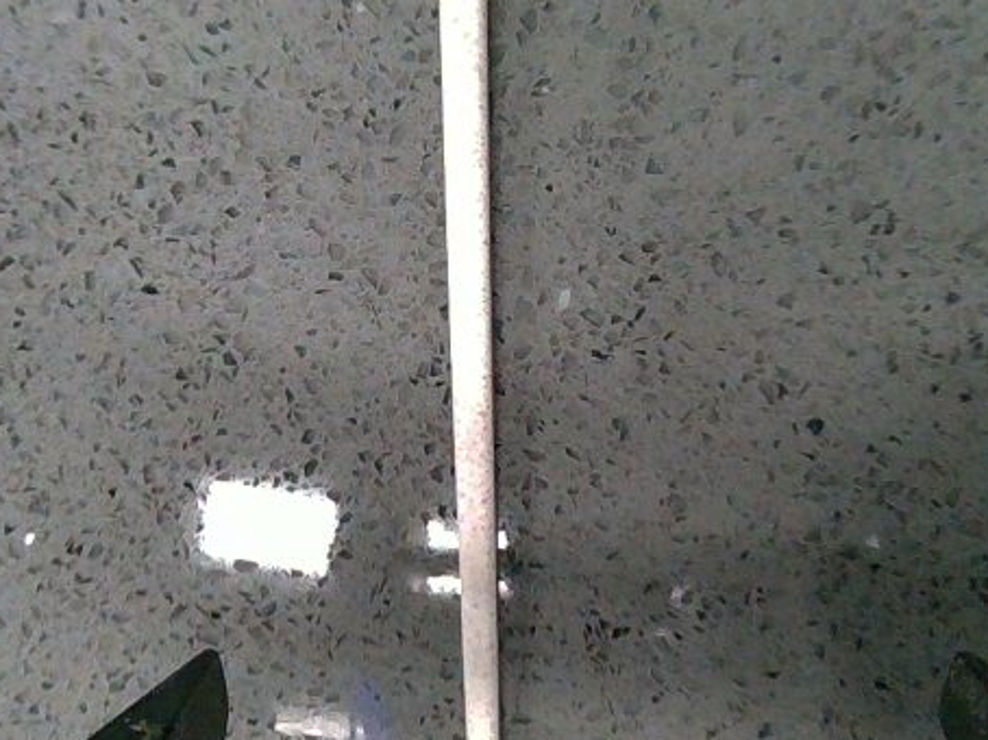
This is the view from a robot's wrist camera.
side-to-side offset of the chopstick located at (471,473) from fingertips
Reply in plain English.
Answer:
Looks like 1.2 centimetres left.
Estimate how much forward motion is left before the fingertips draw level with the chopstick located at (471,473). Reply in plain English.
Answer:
The chopstick located at (471,473) is 4.9 centimetres ahead.
